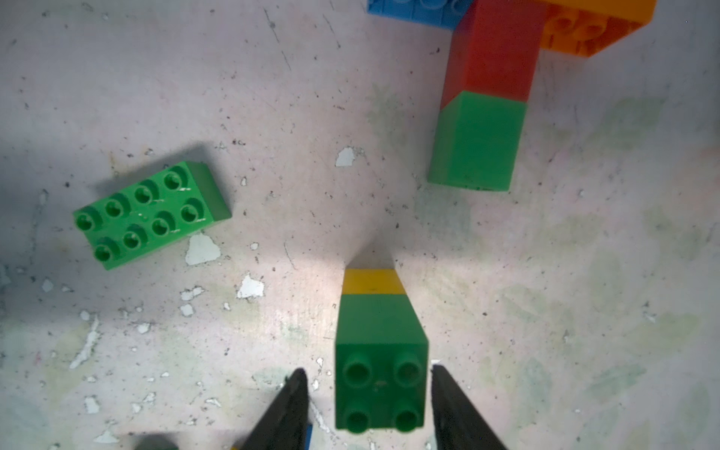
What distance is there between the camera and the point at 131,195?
0.127 m

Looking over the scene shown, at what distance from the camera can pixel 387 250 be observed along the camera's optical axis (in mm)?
159

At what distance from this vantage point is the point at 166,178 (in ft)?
0.413

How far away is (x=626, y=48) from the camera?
145 millimetres

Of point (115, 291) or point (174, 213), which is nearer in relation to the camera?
point (174, 213)

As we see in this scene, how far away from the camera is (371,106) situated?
14.6cm

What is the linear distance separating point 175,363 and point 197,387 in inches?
0.82

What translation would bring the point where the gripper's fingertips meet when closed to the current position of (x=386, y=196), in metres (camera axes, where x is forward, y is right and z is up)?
(0.059, 0.014, 0.071)

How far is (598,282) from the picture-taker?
166 mm

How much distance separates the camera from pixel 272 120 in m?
0.146

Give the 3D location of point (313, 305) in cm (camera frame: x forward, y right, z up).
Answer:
(16.2, -3.2, -4.3)

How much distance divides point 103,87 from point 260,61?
8.9 cm

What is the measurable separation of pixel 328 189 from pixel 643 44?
0.197 m

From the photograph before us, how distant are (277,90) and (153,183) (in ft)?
0.260

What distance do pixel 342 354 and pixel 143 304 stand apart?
0.156m

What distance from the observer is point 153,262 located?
0.510 ft

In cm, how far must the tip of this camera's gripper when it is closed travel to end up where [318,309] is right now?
7.4

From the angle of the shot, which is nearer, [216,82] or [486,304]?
[216,82]

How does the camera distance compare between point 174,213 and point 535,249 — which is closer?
point 174,213

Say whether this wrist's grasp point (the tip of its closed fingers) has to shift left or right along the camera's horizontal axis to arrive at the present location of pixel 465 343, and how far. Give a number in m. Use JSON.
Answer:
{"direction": "right", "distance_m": 0.068}

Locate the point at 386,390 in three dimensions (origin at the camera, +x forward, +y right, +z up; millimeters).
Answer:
(77, 7, -45)

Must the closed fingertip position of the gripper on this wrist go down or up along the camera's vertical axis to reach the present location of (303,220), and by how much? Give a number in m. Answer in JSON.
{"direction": "up", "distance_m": 0.058}

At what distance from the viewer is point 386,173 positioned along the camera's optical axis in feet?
0.498

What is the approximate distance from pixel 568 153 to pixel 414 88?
0.328 ft

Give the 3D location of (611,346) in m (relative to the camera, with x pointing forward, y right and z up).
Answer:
(0.173, 0.169, -0.072)
